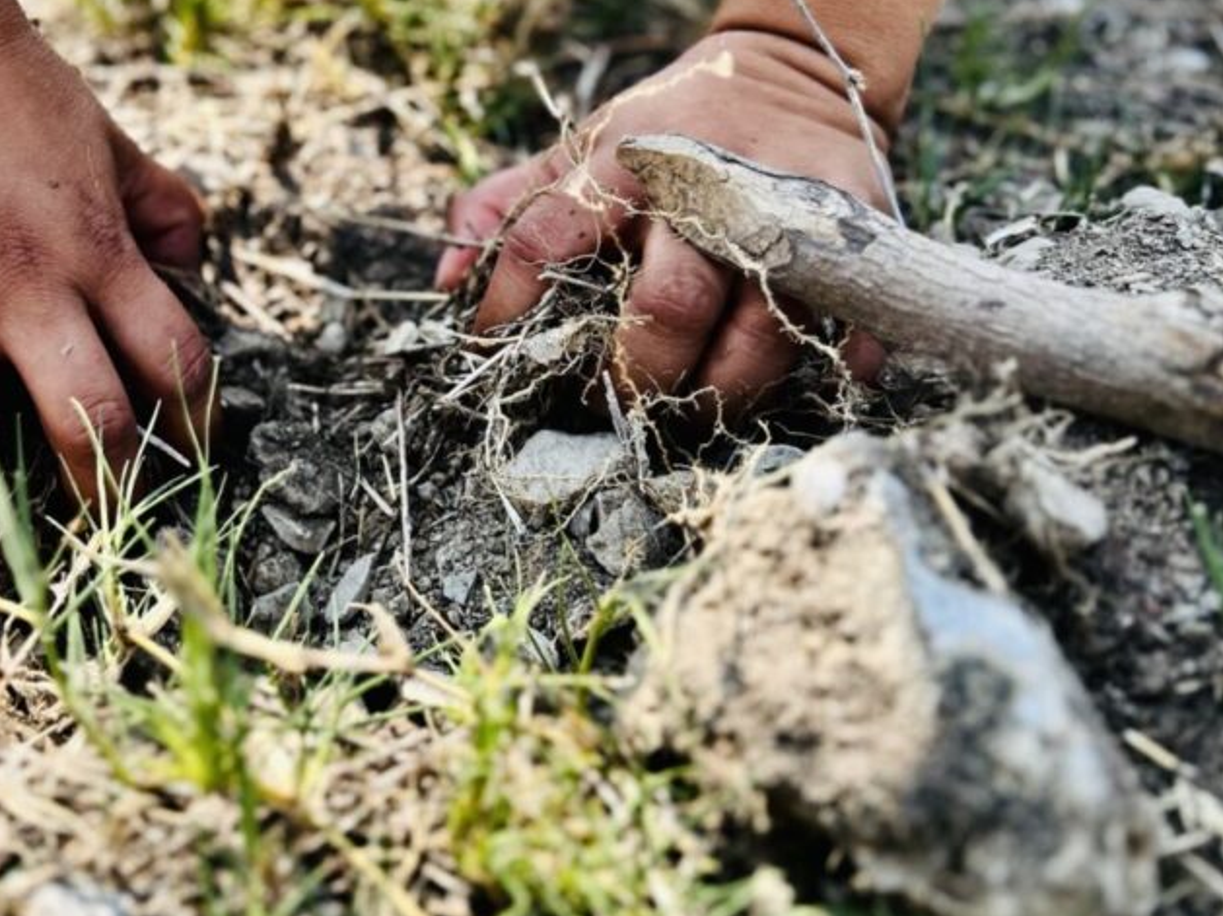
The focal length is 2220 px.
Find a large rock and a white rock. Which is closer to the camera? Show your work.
Large rock: pixel (903, 708), depth ≈ 55.3 cm
White rock: pixel (562, 467), depth ≈ 69.4 cm
Compare the depths: 55.3 < 69.4
Closer to the camera: large rock
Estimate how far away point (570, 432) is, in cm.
71.5
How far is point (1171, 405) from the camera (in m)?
0.606
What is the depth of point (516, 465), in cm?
70.1
